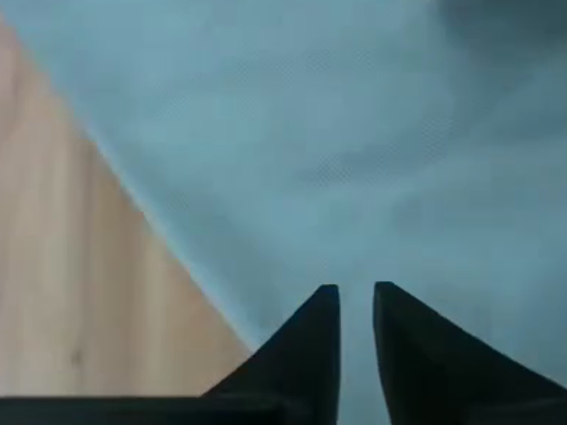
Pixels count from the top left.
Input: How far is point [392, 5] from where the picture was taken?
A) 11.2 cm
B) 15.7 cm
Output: B
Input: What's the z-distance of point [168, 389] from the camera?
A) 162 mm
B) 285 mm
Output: A
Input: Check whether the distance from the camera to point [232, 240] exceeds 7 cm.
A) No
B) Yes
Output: B
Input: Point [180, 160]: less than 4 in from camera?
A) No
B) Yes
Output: A
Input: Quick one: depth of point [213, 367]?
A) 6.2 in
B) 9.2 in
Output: A
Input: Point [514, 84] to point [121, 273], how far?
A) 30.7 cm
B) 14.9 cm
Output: B
